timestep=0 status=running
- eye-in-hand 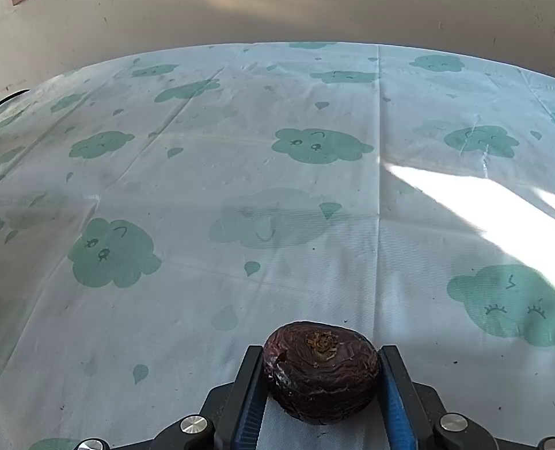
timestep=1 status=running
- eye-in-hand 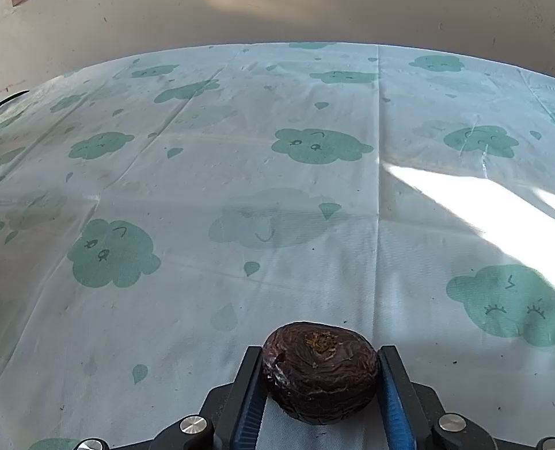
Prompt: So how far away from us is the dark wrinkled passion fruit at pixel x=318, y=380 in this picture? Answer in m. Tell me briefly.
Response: About 0.094 m.

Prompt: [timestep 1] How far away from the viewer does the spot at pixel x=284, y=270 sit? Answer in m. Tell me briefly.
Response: Looks like 0.156 m.

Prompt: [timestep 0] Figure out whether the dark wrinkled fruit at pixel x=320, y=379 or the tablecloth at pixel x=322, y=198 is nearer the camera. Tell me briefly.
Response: The dark wrinkled fruit is closer to the camera.

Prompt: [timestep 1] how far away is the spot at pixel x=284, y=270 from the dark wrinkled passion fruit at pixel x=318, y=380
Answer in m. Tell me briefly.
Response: Looks like 0.067 m.

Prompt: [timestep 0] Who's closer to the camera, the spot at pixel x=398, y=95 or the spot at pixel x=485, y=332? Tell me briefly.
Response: The spot at pixel x=485, y=332 is the nearer one.

